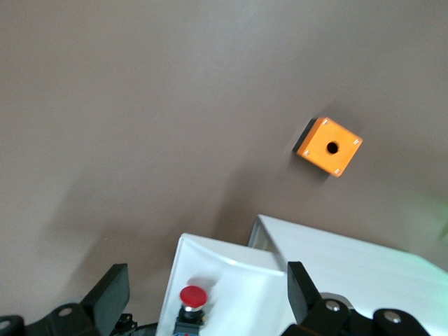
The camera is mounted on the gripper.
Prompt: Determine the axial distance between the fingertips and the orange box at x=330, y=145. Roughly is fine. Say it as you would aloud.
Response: thirty centimetres

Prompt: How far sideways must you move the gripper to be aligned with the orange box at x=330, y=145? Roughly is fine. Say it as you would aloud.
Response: right by nineteen centimetres

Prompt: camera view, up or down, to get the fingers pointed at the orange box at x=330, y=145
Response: up

